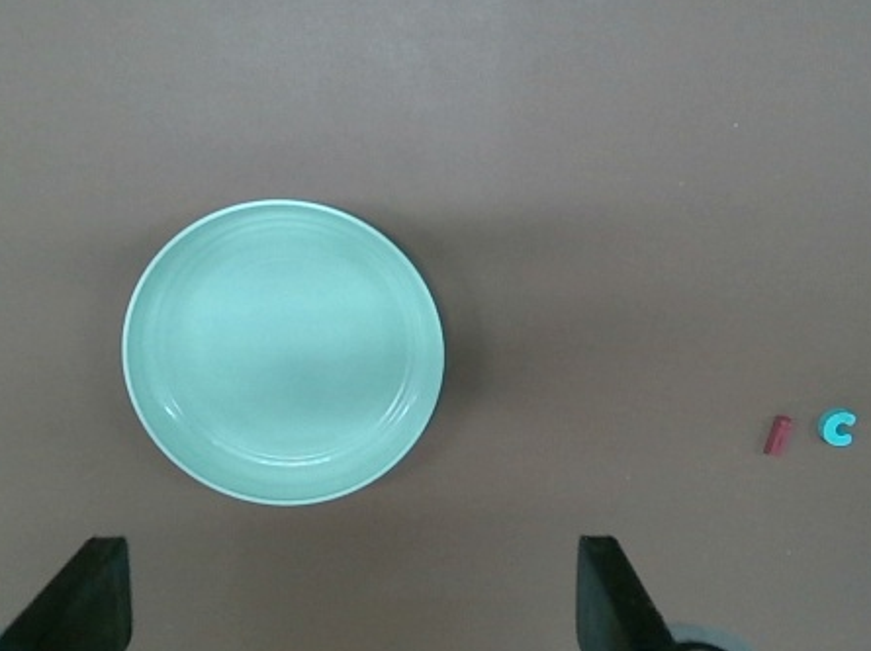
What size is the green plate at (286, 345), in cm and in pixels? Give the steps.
Physical span ≈ 19.7 cm
Opposite edges: (124, 351), (443, 351)
Apparent span = 443 - 124 = 319 px
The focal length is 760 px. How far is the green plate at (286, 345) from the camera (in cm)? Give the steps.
Depth = focal length × physical span / apparent span = 760 × 19.7 / 319 = 46.9 cm
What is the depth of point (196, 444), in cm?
49.0
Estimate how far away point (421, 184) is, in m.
0.48
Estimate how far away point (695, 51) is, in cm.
46.6
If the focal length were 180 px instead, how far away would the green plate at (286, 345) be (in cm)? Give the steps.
Depth = focal length × physical span / apparent span = 180 × 19.7 / 319 = 11.1 cm
